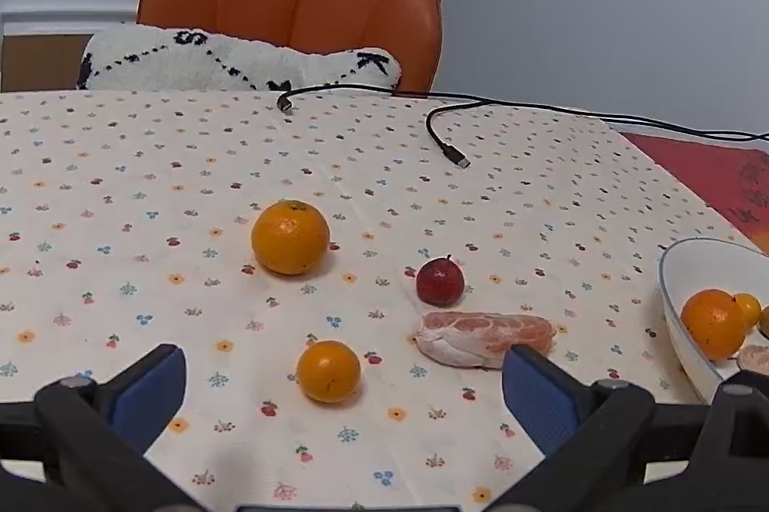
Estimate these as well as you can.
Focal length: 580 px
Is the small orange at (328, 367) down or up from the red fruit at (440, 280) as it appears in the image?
down
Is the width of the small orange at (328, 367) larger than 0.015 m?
Yep.
